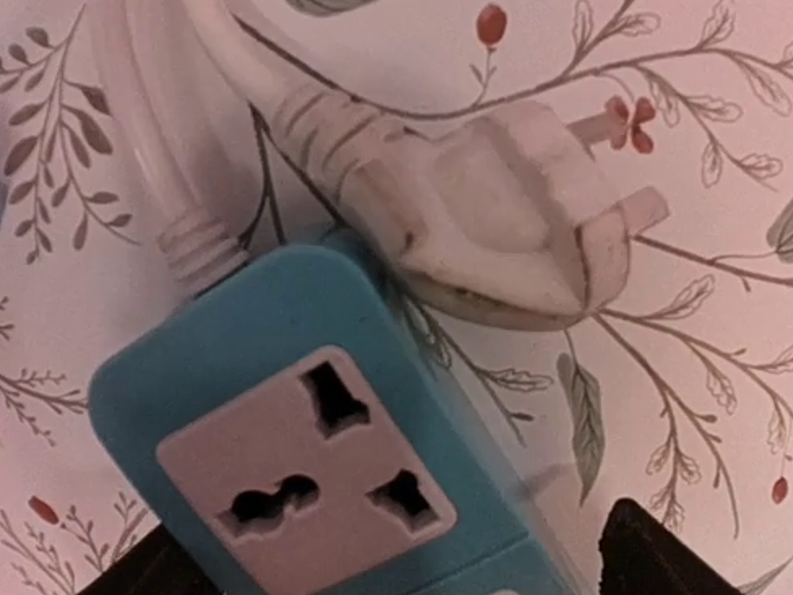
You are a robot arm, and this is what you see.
Question: If the teal plastic power strip at (330, 469) were pushed straight toward the white three-pin plug at (502, 218), which way would it move from the camera's view, right or left?
Answer: Right

Question: If a spotlight sweeping sideways lit the teal plastic power strip at (330, 469) first and then the white three-pin plug at (502, 218), which way was it moving, left or right?
Answer: Right

